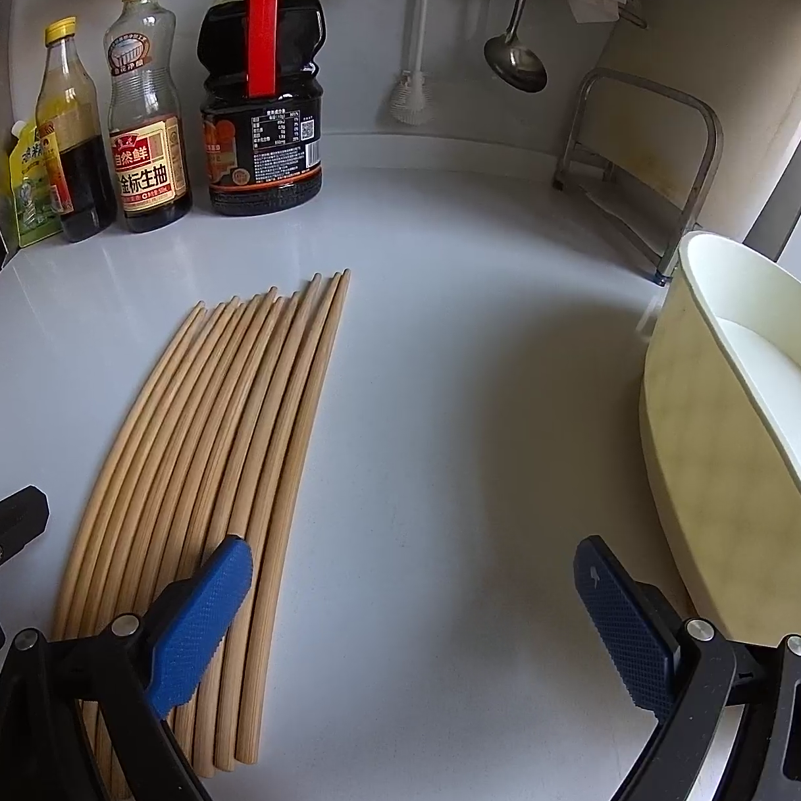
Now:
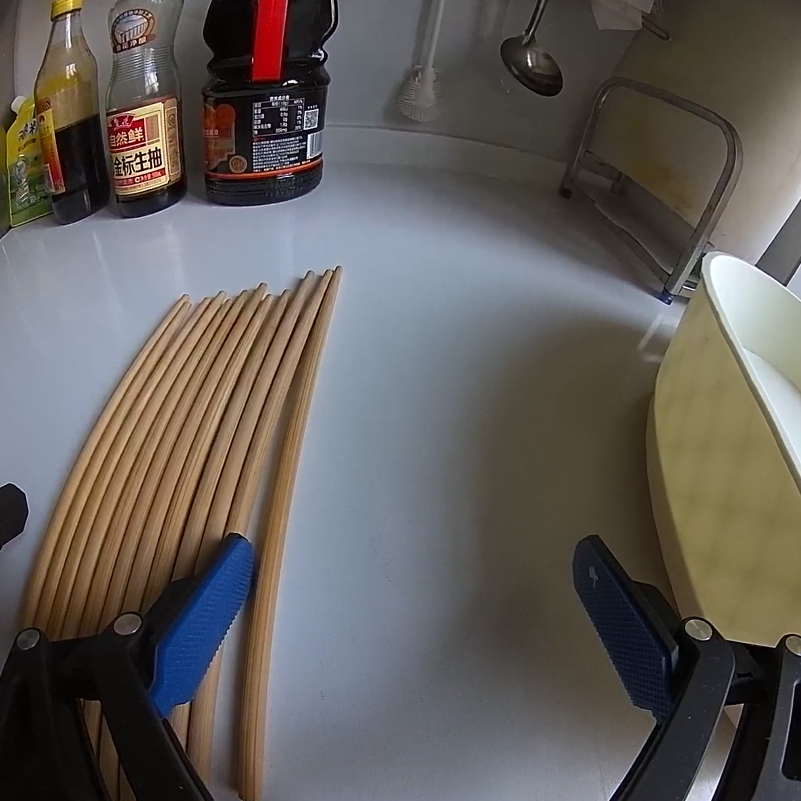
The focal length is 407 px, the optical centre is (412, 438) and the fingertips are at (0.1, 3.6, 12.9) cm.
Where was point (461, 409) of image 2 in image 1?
[466, 397]
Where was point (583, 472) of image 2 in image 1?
[583, 452]
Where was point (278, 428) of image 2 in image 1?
[292, 424]
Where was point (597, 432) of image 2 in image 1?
[595, 413]
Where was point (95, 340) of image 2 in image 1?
[115, 349]
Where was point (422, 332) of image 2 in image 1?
[427, 326]
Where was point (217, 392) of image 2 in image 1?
[236, 391]
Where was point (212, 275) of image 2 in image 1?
[223, 281]
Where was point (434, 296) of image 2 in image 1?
[437, 292]
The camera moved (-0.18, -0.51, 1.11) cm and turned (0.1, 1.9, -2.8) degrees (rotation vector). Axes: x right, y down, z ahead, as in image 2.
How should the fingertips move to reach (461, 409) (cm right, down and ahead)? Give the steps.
Match in image 1: (466, 397)
Lens distortion: small
Corrected for the turn = (466, 397) rotated by (-0.1, -1.9, 2.8) degrees = (454, 400)
Parallax in y = 400 - 409 = -9 px, too small to triangulate
Depth: about 16.3 cm
Right of the camera = (x - centre x) * depth / focal length = (461 - 412) * 16.3 / 407 = 2.0 cm
Down from the camera = (y - centre y) * depth / focal length = (409 - 438) * 16.3 / 407 = -1.2 cm
From the fingertips = (right, down, depth) - fingertips = (2.0, -1.2, 16.3) - (0.1, 3.6, 12.9) = (1.9, -4.8, 3.4) cm
Is that point where the fingertips would close? no
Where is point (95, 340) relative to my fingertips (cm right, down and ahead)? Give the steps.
Match in image 1: (115, 349)
Lens distortion: too large to triangulate
Depth: about 15.7 cm
Right of the camera: about -16.3 cm
Down from the camera: about -5.0 cm
From the fingertips = (right, down, depth) - fingertips = (-16.3, -5.0, 15.7) - (0.1, 3.6, 12.9) = (-16.4, -8.6, 2.8) cm
Is that point where the fingertips would close? no
